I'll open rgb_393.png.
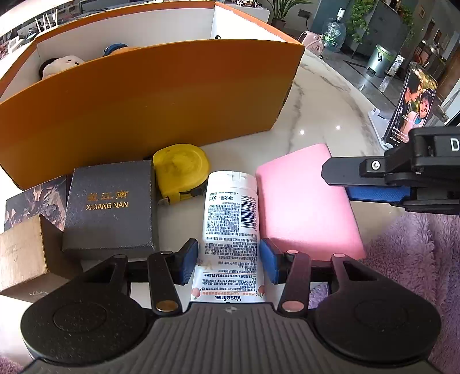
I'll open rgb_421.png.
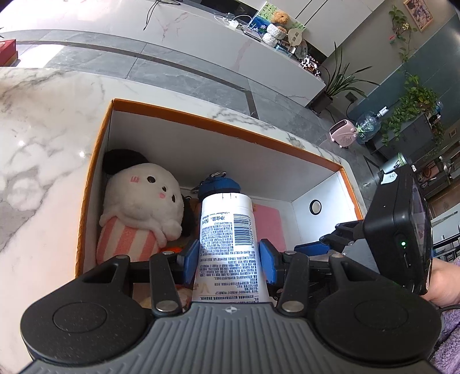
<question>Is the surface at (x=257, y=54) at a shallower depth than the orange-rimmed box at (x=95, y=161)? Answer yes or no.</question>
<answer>no</answer>
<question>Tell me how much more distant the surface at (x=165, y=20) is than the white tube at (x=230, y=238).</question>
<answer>The gap is 84.8 cm.</answer>
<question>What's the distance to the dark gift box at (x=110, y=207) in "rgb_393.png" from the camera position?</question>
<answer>It's 13.0 cm away.</answer>
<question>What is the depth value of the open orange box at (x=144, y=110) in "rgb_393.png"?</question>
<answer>The camera is 14.3 cm from the open orange box at (x=144, y=110) in "rgb_393.png".</answer>
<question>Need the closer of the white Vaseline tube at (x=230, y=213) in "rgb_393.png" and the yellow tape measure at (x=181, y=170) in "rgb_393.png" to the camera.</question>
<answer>Should be the white Vaseline tube.</answer>
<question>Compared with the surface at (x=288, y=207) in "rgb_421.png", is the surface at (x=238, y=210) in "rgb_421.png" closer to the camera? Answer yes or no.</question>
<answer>yes</answer>
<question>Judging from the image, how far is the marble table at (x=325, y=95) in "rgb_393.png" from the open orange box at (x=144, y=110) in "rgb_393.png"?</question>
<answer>Straight line: 31.9 cm.</answer>
